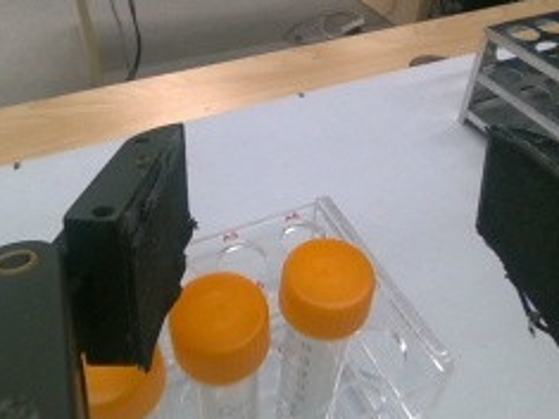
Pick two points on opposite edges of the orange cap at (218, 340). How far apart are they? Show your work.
Physical size ≈ 2.2 cm
Opposite edges: (218, 272), (218, 384)
Size in the image = 384 - 272 = 112 px
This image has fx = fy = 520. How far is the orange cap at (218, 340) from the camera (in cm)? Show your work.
Depth = focal length × physical size / size in the image = 520 × 2.2 / 112 = 10.2 cm
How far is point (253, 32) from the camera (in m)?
2.000
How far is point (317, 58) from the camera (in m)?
0.477
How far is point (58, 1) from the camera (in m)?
2.209
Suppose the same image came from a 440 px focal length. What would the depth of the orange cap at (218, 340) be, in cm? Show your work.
Depth = focal length × physical size / size in the image = 440 × 2.2 / 112 = 8.6 cm
